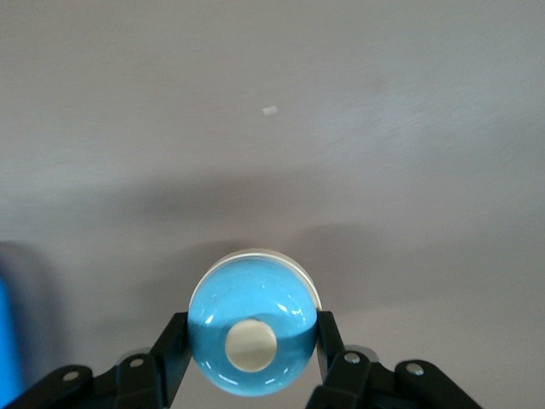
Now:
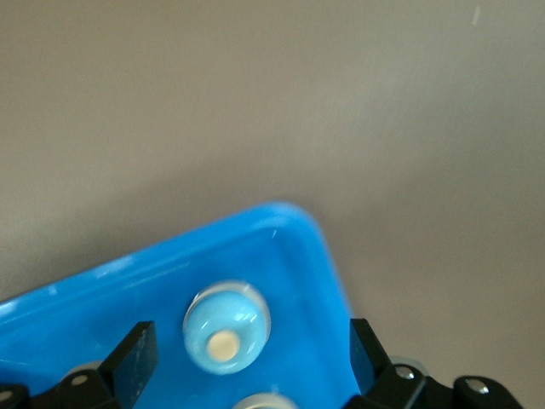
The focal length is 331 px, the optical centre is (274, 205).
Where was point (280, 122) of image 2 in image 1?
[17, 158]
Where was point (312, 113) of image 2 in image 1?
[54, 159]
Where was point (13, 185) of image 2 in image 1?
out of view
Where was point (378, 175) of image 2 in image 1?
[113, 249]
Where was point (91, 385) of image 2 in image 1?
on the gripper
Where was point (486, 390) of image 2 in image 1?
on the gripper
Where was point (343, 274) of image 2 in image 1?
[53, 339]
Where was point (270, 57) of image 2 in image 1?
[20, 82]
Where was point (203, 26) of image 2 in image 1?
out of view
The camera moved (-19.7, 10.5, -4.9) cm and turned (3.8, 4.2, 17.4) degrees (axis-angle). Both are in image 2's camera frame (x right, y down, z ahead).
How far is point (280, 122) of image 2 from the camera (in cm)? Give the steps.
Match in image 1: (17, 158)
Lens distortion: small
Without the rotation = (17, 158) rotated by (-3.8, -4.2, -17.4) degrees = (-23, 265)
Parallax in x = -23 - 280 = -303 px
Pixels from centre = -23 - 274 = -297 px
Depth = (focal length · move right - pixels from centre · move ahead) / parallax = (331 · (-19.7) - (-297) · (-4.9)) / (-303) = (-6520.7 - 1455.3) / (-303) = -7976 / (-303) = 26.3 cm
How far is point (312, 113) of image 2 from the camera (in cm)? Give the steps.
Match in image 1: (54, 159)
Lens distortion: small
Without the rotation = (54, 159) rotated by (-3.8, -4.2, -17.4) degrees = (17, 254)
Parallax in x = 17 - 312 = -295 px
Pixels from centre = 17 - 274 = -257 px
Depth = (focal length · move right - pixels from centre · move ahead) / parallax = (331 · (-19.7) - (-257) · (-4.9)) / (-295) = (-6520.7 - 1259.3) / (-295) = -7780 / (-295) = 26.4 cm
